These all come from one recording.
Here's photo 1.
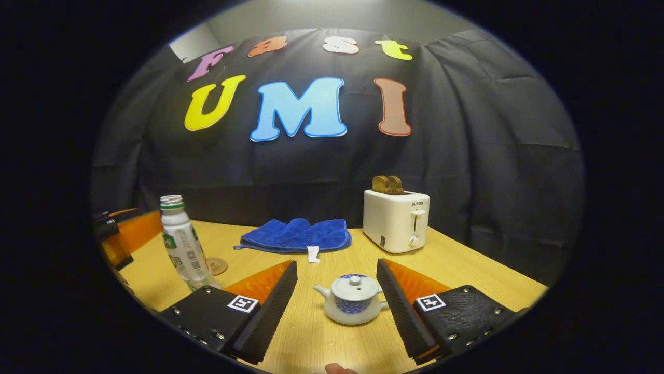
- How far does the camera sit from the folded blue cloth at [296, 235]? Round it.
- 43cm.
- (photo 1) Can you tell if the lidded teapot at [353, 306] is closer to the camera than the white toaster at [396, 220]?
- Yes.
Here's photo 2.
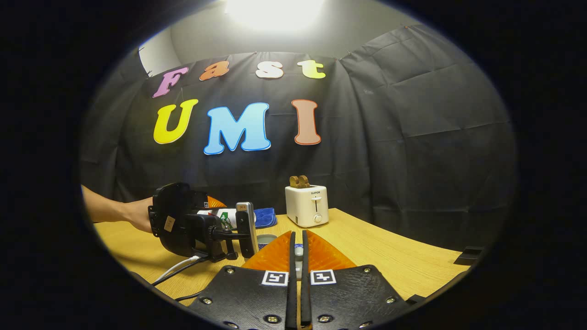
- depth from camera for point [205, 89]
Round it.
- 71cm.
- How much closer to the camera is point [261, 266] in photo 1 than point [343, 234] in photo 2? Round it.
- 7cm.
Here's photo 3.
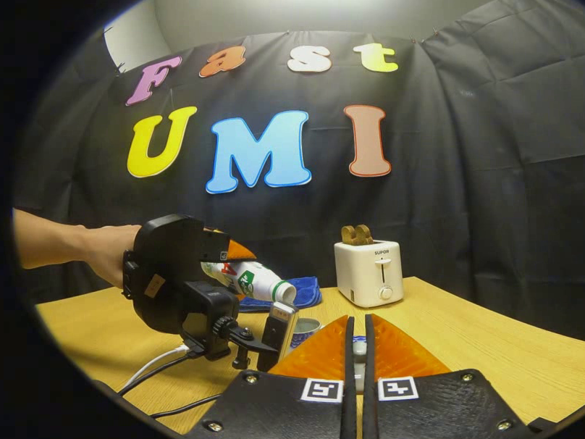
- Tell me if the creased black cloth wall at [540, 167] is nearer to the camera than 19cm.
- No.
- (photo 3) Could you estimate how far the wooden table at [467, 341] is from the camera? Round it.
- 22cm.
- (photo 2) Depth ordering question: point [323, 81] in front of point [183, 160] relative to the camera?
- No.
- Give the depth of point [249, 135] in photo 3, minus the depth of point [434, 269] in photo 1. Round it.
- 51cm.
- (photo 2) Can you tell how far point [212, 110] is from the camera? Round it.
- 70cm.
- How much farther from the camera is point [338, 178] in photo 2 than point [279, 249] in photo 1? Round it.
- 38cm.
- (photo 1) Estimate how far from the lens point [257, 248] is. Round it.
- 41cm.
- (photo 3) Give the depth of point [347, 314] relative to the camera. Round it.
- 46cm.
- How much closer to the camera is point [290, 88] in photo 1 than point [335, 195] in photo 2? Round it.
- 22cm.
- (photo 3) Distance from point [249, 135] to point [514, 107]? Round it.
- 88cm.
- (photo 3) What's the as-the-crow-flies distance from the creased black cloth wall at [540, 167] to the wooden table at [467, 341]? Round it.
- 51cm.
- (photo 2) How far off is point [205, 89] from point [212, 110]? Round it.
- 24cm.
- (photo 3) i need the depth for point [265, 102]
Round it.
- 81cm.
